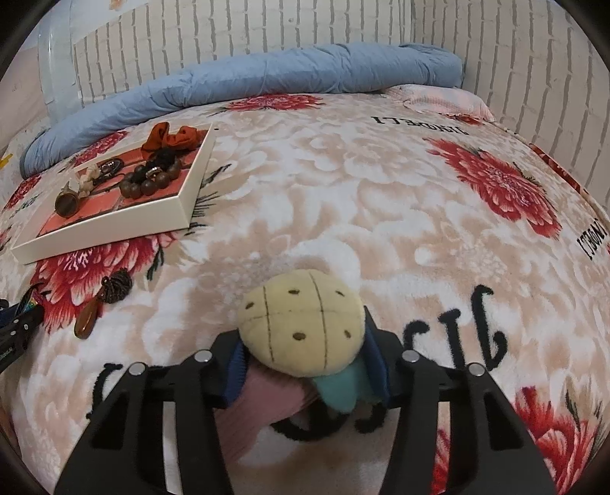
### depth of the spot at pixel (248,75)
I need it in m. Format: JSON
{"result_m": 0.566}

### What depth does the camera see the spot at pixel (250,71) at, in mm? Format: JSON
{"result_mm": 566}

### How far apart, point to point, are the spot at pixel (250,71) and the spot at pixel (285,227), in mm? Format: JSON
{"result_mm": 680}

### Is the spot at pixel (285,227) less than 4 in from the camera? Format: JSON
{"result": false}

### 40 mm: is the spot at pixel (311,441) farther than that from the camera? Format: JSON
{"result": true}

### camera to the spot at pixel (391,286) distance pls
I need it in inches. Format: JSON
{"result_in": 5.7}

